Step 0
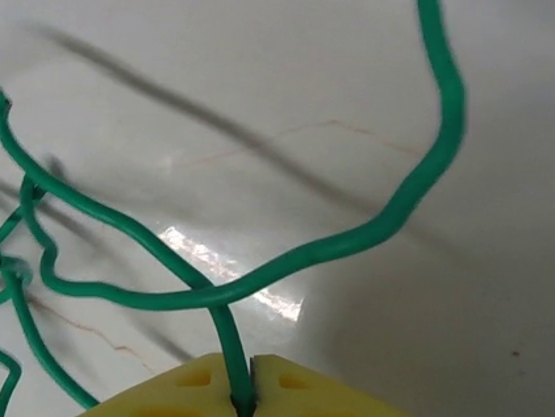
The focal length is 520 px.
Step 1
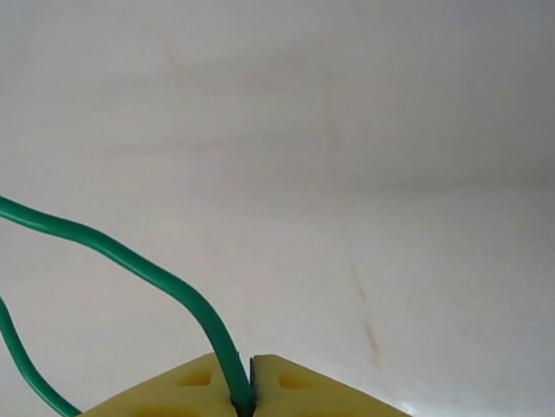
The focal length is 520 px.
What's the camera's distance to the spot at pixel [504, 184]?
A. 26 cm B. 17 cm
B
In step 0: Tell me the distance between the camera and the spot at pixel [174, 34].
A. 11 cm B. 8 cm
A
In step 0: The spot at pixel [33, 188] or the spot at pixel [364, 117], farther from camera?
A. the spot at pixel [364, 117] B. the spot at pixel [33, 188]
B
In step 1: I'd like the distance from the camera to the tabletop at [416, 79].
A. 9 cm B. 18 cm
B
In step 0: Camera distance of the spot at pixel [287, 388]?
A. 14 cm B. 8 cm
B
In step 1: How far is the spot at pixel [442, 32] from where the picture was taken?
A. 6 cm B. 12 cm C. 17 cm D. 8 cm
C
